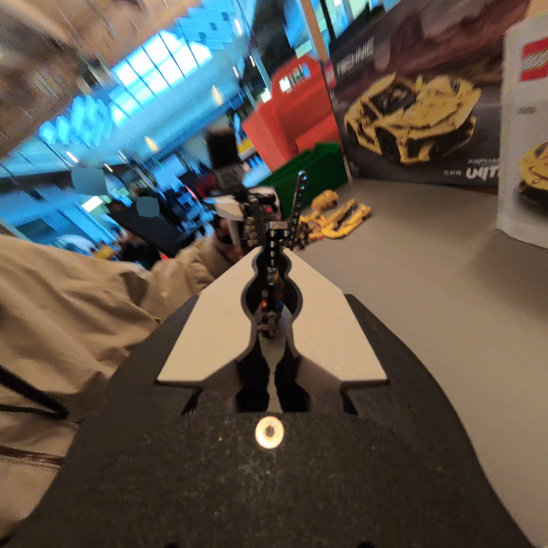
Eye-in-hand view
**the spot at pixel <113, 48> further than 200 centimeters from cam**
yes

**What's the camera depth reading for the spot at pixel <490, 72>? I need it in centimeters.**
27

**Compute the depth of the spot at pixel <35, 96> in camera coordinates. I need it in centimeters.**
373

